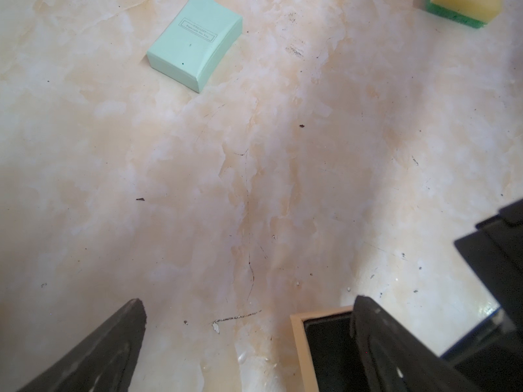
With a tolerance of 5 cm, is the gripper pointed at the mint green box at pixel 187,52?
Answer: No
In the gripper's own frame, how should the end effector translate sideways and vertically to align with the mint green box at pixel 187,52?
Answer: Left 5.2 cm, up 10.0 cm
